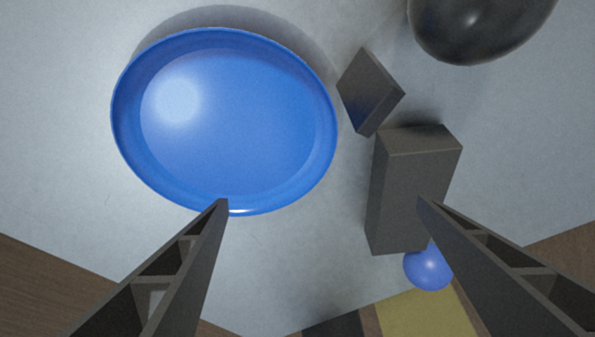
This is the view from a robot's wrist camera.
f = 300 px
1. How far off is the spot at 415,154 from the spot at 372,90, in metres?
0.064 m
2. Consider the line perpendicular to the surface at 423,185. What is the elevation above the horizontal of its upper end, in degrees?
90°
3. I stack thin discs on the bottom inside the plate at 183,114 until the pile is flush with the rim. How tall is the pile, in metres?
0.010 m
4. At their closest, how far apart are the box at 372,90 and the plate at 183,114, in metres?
0.005 m
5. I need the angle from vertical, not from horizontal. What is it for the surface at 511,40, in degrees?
67°
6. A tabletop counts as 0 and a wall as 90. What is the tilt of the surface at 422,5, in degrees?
77°
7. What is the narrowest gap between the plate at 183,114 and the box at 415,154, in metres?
0.029 m
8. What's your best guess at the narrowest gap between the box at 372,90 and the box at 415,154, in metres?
0.038 m
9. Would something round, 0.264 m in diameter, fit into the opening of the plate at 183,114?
nope
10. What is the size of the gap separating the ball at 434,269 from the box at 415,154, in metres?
0.015 m
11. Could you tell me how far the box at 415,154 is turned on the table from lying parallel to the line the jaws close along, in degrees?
86°
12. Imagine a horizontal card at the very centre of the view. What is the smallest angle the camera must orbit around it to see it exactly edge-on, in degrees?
50°
